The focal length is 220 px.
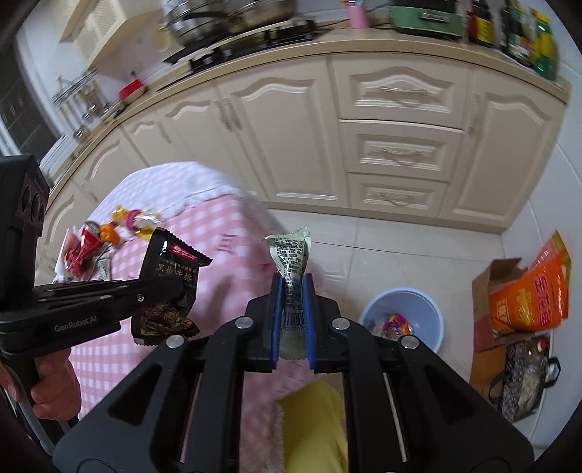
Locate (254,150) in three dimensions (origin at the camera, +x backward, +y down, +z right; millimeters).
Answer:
(-874, -302, -157)

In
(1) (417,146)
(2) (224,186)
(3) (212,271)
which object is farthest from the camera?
(1) (417,146)

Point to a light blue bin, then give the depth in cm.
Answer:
[407,313], 65.5 cm

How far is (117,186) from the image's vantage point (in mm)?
414

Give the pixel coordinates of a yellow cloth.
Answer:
(312,418)

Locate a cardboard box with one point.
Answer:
[487,291]

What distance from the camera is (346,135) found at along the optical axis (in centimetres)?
68.9

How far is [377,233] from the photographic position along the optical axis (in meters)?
0.976

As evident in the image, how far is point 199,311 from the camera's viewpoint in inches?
7.10

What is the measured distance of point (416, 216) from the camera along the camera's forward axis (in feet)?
2.913

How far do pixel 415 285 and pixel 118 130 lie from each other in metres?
1.726

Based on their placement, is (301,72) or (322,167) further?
(322,167)

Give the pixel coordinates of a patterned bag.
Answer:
(520, 378)

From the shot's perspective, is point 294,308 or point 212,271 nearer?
point 294,308

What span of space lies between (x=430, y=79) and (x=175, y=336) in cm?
69.5

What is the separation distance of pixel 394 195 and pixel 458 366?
74.7 centimetres

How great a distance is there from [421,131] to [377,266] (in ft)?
1.862

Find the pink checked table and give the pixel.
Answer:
[226, 226]

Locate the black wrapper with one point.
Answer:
[170, 269]

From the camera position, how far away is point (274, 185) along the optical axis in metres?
1.033

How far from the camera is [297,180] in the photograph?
3.121ft

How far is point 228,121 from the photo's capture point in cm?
77.7

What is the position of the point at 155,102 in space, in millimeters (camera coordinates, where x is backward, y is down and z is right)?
(-751, -541, -607)
